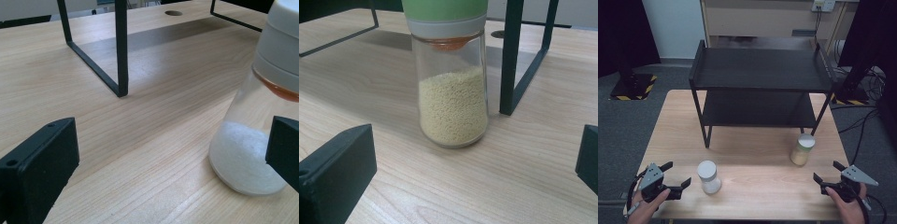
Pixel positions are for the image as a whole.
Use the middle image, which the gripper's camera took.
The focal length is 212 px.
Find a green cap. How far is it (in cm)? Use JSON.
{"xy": [446, 11], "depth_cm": 12.1}
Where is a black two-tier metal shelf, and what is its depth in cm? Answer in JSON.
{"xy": [515, 58], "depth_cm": 18.3}
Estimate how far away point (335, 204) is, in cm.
6.4
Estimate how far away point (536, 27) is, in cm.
44.8
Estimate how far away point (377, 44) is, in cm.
41.1
